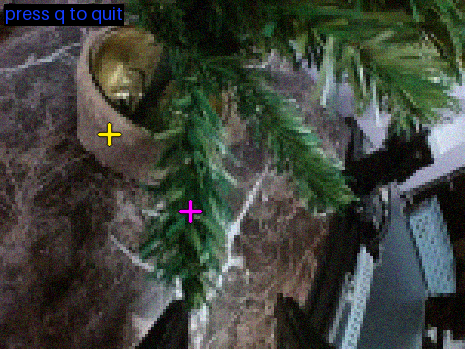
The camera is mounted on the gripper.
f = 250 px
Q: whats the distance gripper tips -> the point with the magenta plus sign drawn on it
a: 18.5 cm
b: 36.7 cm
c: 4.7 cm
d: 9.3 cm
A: c
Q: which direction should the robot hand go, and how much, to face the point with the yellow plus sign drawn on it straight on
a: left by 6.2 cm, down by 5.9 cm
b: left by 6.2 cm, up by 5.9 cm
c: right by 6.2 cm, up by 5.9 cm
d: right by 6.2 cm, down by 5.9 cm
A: b
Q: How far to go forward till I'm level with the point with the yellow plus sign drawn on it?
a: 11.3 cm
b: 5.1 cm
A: b
